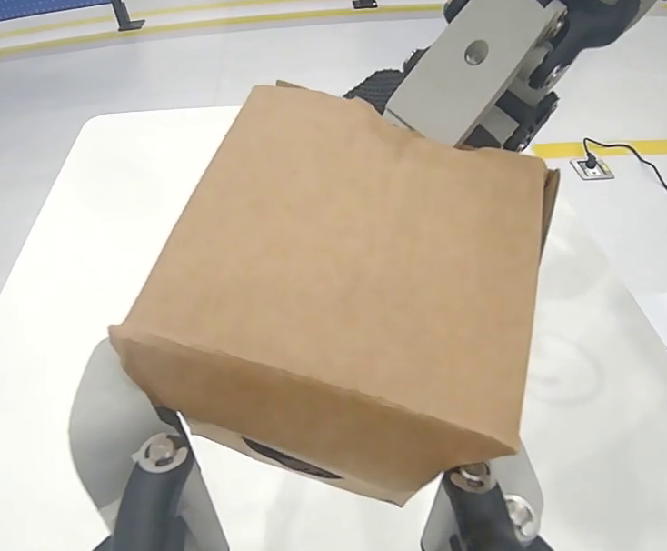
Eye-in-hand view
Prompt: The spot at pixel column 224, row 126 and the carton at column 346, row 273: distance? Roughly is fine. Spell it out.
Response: Twenty-three inches

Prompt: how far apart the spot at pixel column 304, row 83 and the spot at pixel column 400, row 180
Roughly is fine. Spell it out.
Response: Ninety inches

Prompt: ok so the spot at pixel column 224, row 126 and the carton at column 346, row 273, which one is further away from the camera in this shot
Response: The spot at pixel column 224, row 126

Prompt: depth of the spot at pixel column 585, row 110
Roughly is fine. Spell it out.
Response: Seventy-nine inches

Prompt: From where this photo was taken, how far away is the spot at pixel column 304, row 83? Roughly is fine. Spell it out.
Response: Eighty-eight inches

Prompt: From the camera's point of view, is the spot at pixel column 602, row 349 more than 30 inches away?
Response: No

